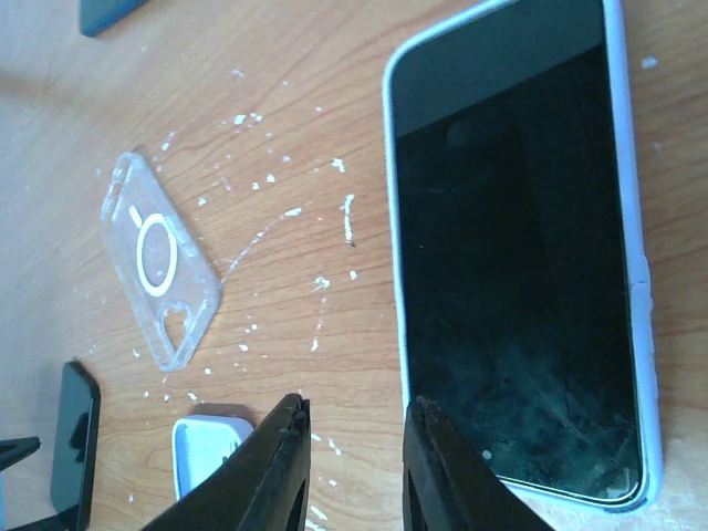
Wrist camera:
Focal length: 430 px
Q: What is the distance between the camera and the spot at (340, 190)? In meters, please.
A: I'd say 0.189 meters.
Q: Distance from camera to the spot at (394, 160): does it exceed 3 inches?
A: Yes.
